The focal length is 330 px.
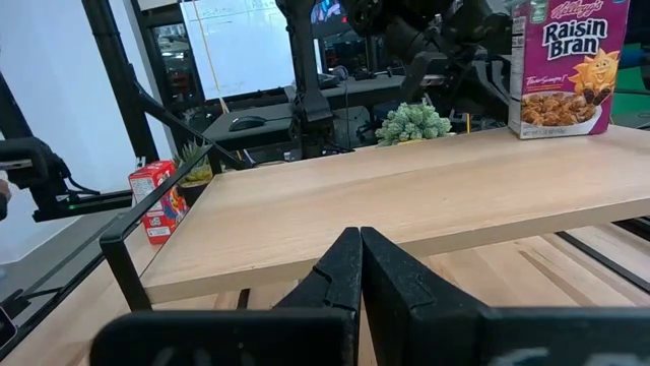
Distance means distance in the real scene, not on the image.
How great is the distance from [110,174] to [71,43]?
1.007 meters

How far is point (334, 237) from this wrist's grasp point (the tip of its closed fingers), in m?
0.088

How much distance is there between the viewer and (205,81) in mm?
3143

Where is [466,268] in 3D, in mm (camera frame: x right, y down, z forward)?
(157, 97, 372)

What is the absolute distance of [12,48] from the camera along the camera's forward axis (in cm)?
207.0

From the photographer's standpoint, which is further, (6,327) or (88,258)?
(88,258)

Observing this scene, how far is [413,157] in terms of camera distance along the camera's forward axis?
0.313 meters

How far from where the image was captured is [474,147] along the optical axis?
1.030 ft

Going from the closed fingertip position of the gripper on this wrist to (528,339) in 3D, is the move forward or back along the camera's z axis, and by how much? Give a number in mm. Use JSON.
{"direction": "back", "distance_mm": 75}

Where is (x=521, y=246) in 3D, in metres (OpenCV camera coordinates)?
(0.235, 0.077, 0.398)

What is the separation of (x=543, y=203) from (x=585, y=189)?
0.034 metres

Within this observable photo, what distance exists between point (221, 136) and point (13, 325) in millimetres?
841

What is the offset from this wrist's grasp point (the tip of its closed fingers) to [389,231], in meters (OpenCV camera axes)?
(0.025, 0.009, 0.083)

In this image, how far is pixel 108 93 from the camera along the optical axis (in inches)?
105.80

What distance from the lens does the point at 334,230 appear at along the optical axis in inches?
8.00

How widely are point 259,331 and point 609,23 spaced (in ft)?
1.289

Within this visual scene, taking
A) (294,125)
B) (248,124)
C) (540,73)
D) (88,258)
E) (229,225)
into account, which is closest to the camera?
(229,225)

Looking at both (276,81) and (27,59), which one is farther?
(276,81)

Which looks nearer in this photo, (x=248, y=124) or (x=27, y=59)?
(x=248, y=124)

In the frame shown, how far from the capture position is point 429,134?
2.001ft

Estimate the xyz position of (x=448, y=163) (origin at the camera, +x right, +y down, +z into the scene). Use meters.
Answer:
(0.104, -0.018, 0.285)

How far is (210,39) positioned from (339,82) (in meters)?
2.271

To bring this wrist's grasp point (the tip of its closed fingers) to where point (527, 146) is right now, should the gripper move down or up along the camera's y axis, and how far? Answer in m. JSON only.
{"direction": "up", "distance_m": 0.052}

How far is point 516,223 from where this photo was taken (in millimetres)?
182

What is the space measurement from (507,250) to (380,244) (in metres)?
0.373

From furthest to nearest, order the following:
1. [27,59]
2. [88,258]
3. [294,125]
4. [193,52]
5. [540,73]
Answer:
1. [193,52]
2. [27,59]
3. [294,125]
4. [88,258]
5. [540,73]

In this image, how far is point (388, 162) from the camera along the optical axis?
0.311 meters
